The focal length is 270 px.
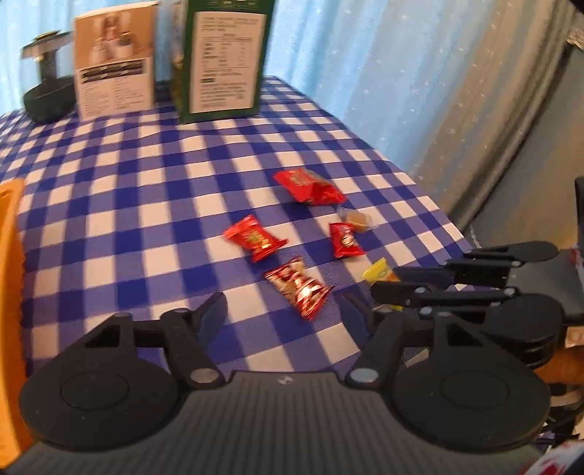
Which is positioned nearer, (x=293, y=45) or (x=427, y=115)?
(x=293, y=45)

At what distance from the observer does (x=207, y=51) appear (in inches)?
11.51

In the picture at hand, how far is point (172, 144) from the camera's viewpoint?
315mm

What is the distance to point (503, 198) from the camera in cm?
86.4

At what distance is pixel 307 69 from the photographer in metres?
0.67

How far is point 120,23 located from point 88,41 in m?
0.06

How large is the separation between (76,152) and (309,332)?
1.176 ft

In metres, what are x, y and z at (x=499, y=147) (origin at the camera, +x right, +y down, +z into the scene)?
(0.874, -0.340, 0.814)

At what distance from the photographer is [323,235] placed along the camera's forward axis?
26.3cm

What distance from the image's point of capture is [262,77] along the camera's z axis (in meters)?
0.36

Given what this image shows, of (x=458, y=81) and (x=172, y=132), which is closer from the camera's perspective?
(x=172, y=132)

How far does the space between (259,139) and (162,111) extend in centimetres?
17.1

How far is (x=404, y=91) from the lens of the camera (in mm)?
692

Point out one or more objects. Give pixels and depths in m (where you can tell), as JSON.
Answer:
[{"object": "yellow candy", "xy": [377, 272], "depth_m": 0.213}, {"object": "beige box", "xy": [112, 61], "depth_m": 0.295}, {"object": "small amber jelly cup", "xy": [358, 219], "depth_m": 0.273}, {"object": "blue-and-white checked tablecloth", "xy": [145, 204], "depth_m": 0.243}, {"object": "dark jar", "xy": [47, 84]}, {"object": "orange bin", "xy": [11, 255]}]

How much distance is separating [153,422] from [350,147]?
40.7 centimetres

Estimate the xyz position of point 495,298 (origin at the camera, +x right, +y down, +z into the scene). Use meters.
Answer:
(0.122, 0.039, 0.119)

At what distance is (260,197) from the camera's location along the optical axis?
281 millimetres

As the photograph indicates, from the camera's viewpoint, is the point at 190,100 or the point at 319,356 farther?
the point at 190,100
